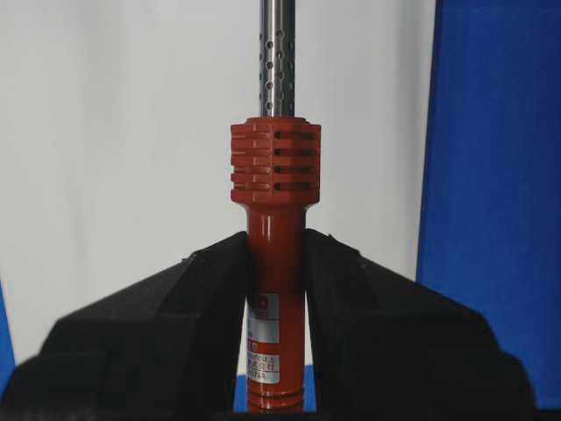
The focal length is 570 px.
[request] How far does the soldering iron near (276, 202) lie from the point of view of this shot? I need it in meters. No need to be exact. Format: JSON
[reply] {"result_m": 0.15}
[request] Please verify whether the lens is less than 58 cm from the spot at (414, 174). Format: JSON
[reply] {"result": true}
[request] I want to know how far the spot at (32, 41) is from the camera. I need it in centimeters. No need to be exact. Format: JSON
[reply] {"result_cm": 26}
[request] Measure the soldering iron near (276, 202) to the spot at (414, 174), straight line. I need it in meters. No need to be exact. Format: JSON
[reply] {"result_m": 0.19}
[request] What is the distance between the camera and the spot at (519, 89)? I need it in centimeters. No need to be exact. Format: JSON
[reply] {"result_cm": 32}
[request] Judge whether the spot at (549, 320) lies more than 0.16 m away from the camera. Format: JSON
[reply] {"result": true}
